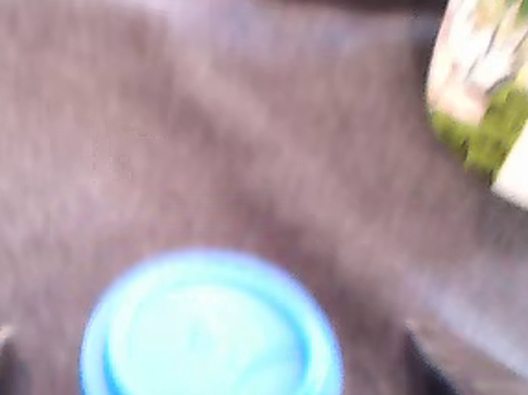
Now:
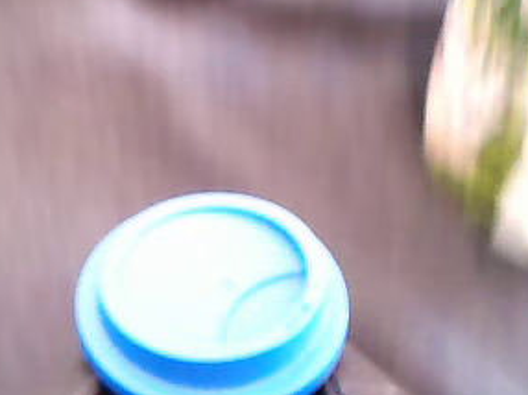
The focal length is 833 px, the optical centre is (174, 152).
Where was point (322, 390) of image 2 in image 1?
on the gripper
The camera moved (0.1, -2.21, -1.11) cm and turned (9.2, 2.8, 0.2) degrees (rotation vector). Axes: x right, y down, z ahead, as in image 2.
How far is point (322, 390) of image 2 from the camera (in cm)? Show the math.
Match in image 1: it moves with the camera, so can't triangulate
Estimated depth: about 10.5 cm
